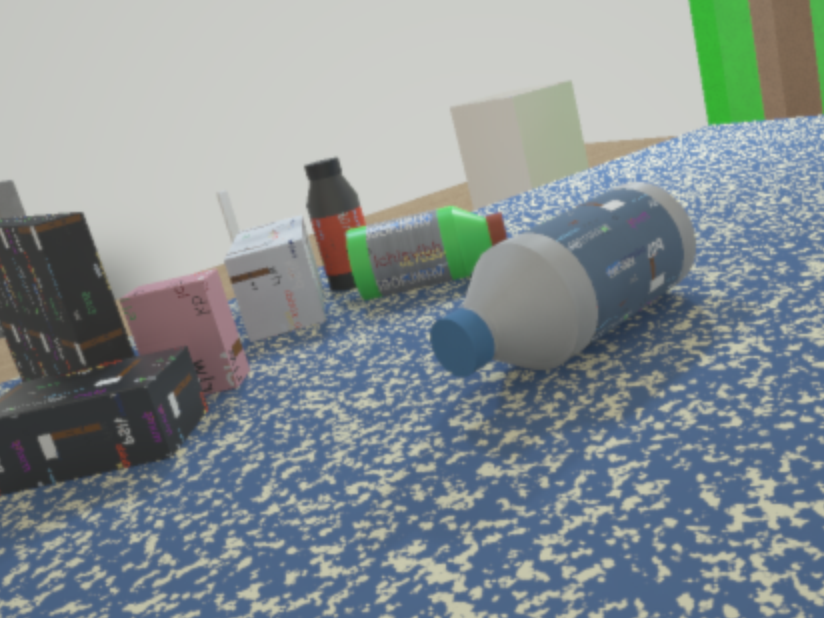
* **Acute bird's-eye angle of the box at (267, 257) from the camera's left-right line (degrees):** 82
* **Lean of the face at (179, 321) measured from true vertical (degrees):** 0
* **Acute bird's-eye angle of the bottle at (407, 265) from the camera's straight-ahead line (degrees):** 83
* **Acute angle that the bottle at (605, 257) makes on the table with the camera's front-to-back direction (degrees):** 52
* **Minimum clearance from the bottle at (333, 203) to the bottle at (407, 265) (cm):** 2
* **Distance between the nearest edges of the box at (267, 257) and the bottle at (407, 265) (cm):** 3
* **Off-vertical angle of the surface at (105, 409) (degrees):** 0
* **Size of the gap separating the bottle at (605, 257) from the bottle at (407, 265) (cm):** 12
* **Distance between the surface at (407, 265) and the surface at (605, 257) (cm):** 23
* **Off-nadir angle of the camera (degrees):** 74
